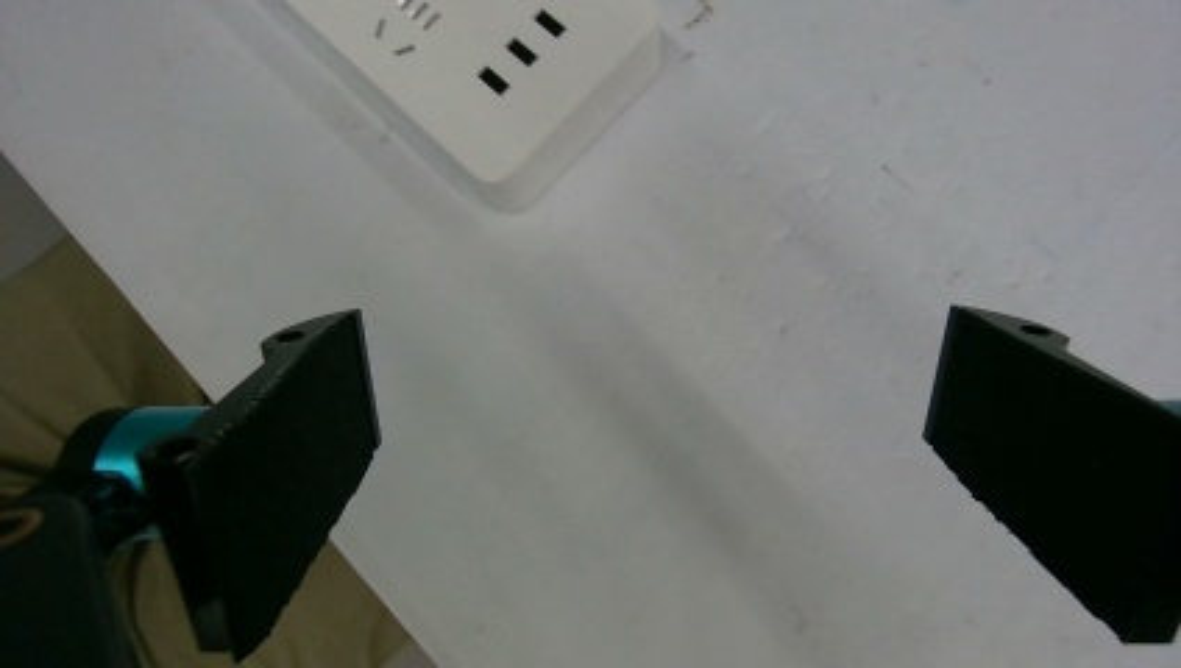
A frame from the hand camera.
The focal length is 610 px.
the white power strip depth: 8.1 in
